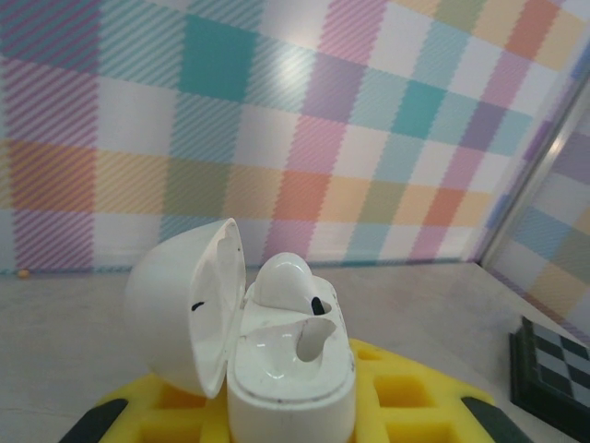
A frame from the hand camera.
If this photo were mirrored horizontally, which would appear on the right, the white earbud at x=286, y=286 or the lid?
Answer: The lid.
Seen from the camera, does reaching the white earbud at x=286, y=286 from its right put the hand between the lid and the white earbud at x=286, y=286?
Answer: No.
